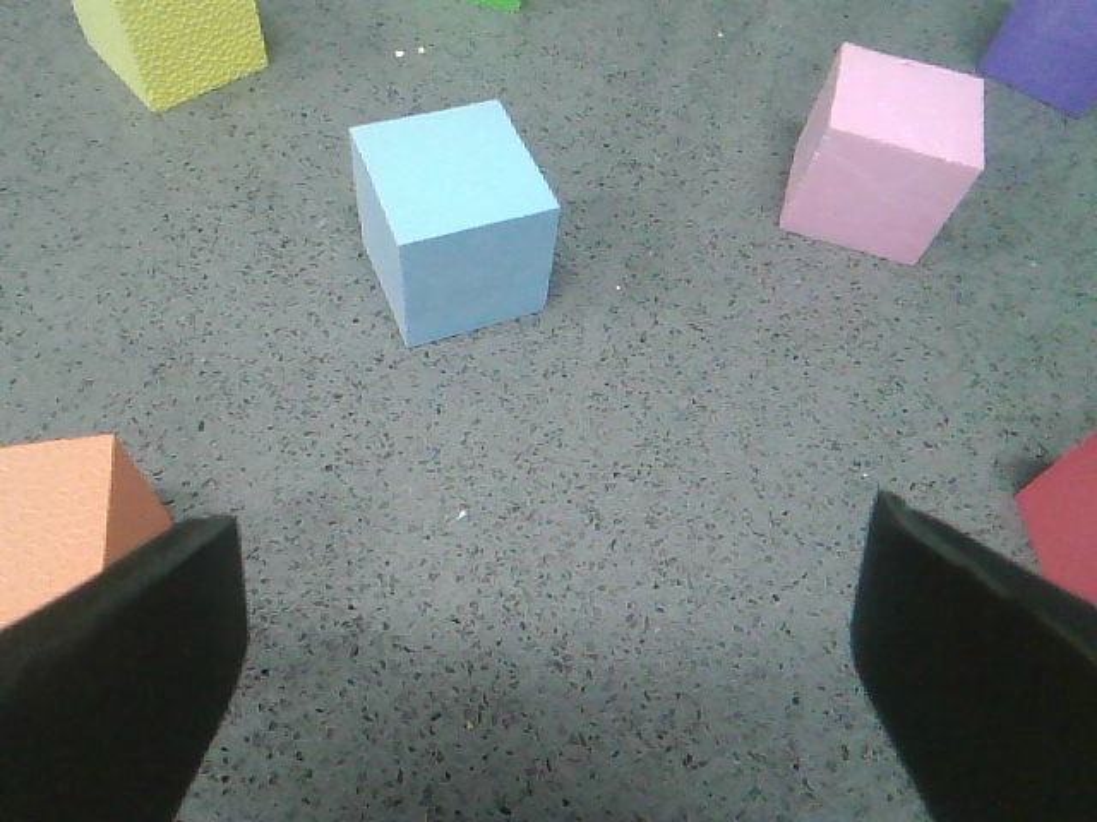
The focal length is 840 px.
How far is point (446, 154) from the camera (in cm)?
30.4
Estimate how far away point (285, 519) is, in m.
0.286
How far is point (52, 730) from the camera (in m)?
0.065
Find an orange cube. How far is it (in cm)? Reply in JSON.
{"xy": [60, 516], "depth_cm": 21.7}
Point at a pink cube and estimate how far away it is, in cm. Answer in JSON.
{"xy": [887, 153], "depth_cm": 33.7}
